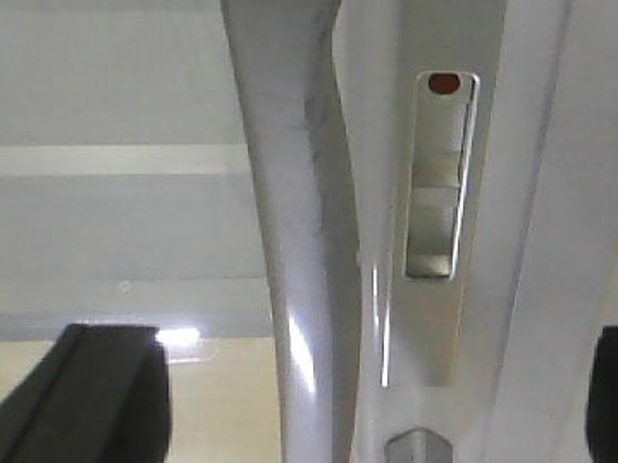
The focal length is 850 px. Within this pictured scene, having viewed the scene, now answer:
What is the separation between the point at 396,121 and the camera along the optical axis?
246 mm

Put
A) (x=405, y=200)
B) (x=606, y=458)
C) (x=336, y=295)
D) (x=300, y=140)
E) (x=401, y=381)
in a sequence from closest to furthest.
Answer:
(x=606, y=458)
(x=300, y=140)
(x=336, y=295)
(x=405, y=200)
(x=401, y=381)

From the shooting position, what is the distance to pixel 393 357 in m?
0.325

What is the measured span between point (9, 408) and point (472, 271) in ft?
0.774

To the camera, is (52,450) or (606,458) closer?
(52,450)

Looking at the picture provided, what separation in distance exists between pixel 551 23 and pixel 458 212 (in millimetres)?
75

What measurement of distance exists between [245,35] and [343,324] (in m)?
0.091

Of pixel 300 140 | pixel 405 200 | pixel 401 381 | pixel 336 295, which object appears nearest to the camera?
pixel 300 140

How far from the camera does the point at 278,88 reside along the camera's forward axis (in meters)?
0.175

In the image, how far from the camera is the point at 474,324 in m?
0.319

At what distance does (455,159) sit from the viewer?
258mm

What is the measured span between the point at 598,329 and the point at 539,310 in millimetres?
26

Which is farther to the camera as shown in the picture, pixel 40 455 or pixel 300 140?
pixel 300 140

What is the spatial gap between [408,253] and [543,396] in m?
0.109

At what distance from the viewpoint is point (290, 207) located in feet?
0.644

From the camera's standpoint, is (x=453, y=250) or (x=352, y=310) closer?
(x=352, y=310)

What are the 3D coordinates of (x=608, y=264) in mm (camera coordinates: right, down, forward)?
(104, 12, 292)

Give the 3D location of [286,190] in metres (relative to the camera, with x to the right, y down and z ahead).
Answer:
(-0.005, -0.009, 0.193)

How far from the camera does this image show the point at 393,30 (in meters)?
0.223

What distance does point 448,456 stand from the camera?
36.5cm

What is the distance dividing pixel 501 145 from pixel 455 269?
0.056 m

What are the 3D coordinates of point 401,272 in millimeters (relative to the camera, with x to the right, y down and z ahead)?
(32, 14, 292)

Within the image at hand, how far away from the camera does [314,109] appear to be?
0.588 ft
